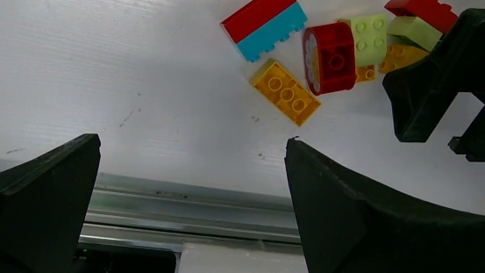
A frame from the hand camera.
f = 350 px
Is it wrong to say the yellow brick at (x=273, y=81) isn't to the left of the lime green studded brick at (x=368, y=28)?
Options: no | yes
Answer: yes
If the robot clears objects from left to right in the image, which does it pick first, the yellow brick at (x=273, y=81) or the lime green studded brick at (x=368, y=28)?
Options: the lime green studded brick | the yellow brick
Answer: the yellow brick
